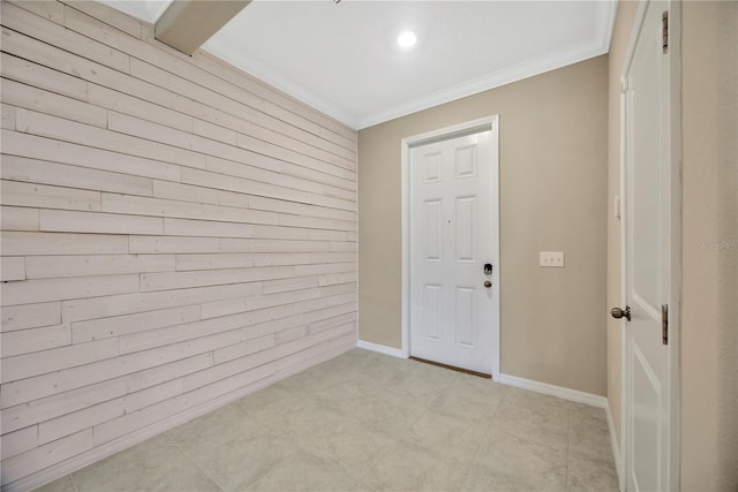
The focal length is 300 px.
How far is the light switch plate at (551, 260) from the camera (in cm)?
236.9
